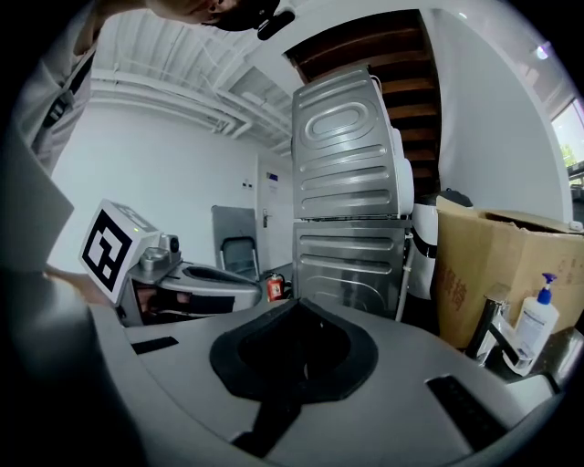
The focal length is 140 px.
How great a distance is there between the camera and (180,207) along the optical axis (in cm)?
127.3

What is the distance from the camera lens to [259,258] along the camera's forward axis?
7.289ft

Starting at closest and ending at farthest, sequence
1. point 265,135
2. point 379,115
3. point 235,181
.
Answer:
point 379,115 → point 235,181 → point 265,135

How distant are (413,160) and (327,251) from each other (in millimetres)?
1659

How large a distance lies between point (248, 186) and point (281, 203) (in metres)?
0.78

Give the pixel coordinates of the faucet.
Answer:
(484, 338)

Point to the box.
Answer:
[489,264]

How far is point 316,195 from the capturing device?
0.60m

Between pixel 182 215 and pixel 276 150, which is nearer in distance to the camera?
pixel 182 215

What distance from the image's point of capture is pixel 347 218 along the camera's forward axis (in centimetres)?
54.6

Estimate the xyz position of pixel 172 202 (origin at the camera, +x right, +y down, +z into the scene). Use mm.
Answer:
(-1367, -340, 1194)

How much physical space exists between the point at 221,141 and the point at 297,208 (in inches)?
72.19

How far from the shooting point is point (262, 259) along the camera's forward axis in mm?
2270

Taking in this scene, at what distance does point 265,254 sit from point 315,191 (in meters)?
1.91

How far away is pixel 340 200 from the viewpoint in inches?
21.23

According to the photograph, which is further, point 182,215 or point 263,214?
point 263,214

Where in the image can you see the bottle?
(532, 323)

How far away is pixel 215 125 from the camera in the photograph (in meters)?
1.41

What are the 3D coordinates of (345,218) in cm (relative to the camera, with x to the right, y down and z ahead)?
(20.2, -6.0, 54.9)

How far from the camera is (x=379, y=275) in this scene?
46.8cm
